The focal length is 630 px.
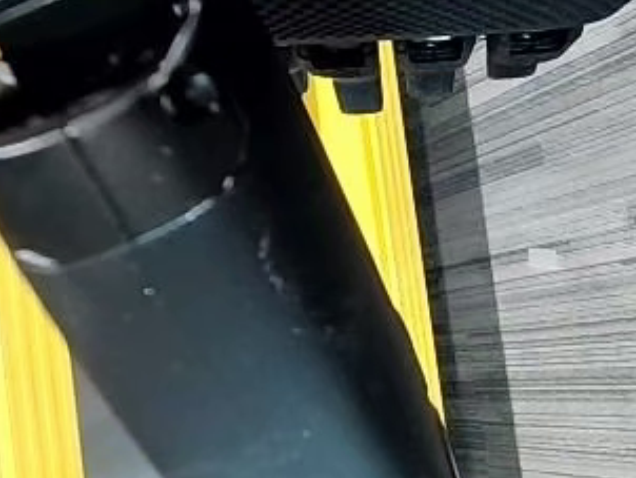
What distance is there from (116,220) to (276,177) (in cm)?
1.6

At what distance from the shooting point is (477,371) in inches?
34.54

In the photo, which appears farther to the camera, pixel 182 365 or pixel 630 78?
pixel 630 78

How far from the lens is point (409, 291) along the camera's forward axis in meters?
0.73

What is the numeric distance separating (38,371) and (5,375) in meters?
0.02

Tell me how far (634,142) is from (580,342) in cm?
24.4

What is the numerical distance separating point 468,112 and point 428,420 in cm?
84.6

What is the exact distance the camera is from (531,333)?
80.2 centimetres

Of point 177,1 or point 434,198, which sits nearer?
point 177,1

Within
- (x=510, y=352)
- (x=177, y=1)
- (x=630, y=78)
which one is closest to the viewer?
(x=177, y=1)

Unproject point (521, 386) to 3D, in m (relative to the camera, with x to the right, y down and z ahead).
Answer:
(0.269, 0.195, 0.817)

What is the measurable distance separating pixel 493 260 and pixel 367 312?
0.81 metres

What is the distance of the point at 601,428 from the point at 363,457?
751 mm

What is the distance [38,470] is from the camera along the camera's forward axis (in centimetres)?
49.8

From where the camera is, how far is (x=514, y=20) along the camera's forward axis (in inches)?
2.98

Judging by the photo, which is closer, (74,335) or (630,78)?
(74,335)

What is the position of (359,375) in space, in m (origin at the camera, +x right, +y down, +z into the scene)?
(0.005, 0.017, 0.077)

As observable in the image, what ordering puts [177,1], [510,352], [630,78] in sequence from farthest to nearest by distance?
[510,352]
[630,78]
[177,1]

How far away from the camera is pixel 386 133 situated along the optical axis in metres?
0.74

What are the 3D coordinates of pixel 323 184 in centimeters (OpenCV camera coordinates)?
(0.1, -0.6, 7.0)

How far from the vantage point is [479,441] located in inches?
34.42

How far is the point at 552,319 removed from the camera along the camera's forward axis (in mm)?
778

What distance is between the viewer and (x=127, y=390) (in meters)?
0.07
